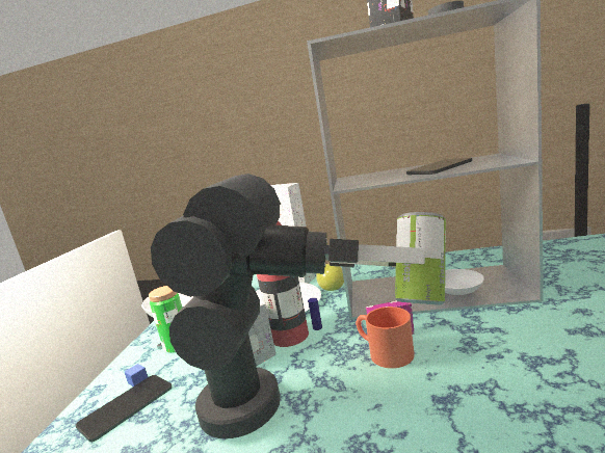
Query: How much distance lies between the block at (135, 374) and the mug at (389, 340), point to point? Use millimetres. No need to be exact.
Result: approximately 511 millimeters
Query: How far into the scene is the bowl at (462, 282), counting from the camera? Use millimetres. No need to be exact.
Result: approximately 939 millimeters
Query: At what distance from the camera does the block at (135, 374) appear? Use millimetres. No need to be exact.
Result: approximately 762 millimeters
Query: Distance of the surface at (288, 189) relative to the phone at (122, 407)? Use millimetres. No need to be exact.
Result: approximately 636 millimeters
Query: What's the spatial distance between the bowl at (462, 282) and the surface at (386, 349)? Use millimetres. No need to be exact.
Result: approximately 373 millimeters
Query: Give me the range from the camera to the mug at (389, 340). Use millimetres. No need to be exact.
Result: approximately 668 millimeters
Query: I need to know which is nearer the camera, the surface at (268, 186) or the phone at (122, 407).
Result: the surface at (268, 186)
